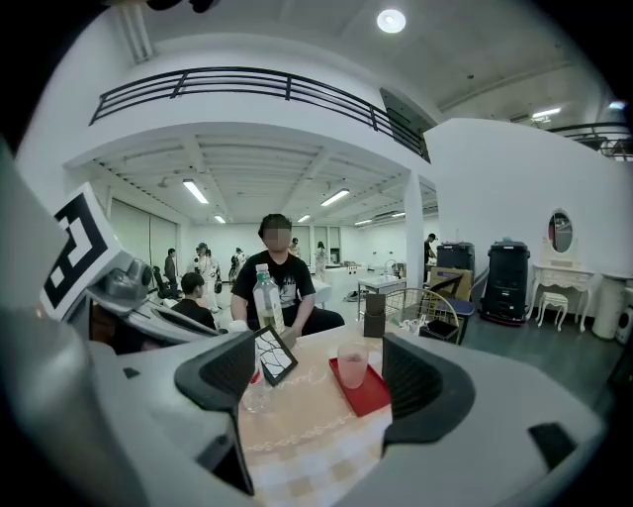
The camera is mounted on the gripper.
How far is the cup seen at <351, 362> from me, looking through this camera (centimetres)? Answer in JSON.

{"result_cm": 30}

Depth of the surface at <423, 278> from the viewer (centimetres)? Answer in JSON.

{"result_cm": 229}

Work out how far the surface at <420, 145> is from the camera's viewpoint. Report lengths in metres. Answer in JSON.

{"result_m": 2.67}

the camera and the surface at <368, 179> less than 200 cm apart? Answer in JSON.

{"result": false}

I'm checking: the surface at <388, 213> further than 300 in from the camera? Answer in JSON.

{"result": false}

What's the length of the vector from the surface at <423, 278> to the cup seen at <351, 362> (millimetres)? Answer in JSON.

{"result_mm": 2682}

